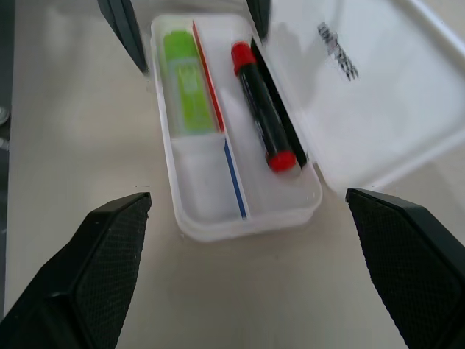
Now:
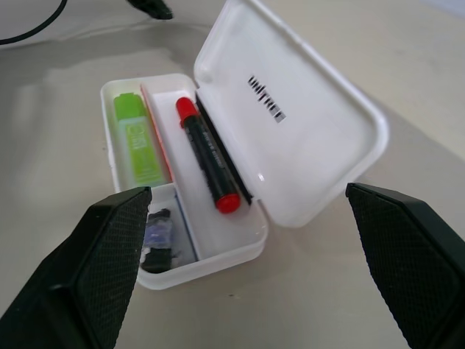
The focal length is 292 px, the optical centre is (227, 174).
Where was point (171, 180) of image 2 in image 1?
[222, 129]
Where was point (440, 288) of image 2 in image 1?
on the gripper
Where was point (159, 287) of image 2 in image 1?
[203, 239]
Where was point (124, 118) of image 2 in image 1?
[175, 57]
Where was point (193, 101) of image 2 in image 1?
[249, 47]
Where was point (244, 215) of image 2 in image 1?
[296, 176]
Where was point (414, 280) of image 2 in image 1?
on the gripper
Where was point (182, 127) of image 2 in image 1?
[236, 74]
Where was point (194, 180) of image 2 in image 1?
[244, 132]
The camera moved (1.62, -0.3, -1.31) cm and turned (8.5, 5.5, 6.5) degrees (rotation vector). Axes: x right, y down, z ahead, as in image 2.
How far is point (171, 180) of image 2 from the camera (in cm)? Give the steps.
Match in image 1: (222, 129)
Lens distortion: small
Corrected for the turn = (222, 129) rotated by (-8.5, -5.5, -6.5) degrees = (191, 175)
Parallax in x = 191 - 171 = 20 px
Pixels from centre = 191 - 227 = -36 px
Depth = (focal length · move right - pixels from centre · move ahead) / parallax = (292 · 1.62 - (-36) · (-1.31)) / 20 = (473.04 - 47.16) / 20 = 425.88 / 20 = 21.3 cm
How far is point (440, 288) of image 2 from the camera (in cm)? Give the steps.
Match in image 1: it moves with the camera, so can't triangulate
Depth by eye ≈ 5.9 cm
